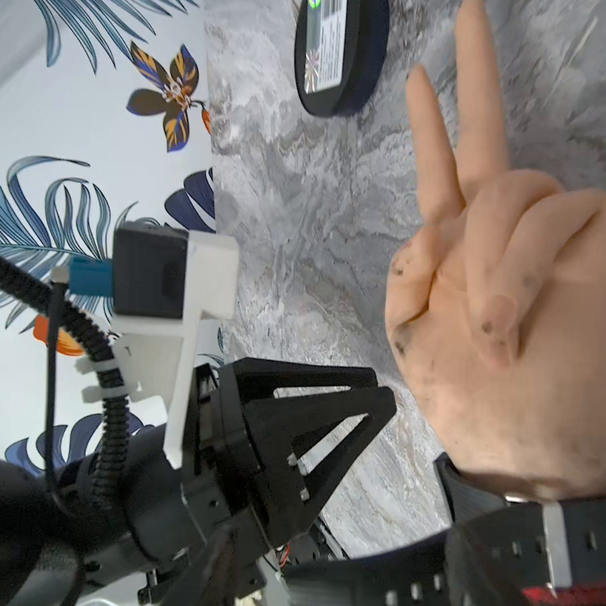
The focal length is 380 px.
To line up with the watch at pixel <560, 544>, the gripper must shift right.
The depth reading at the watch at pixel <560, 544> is 11.1 cm.
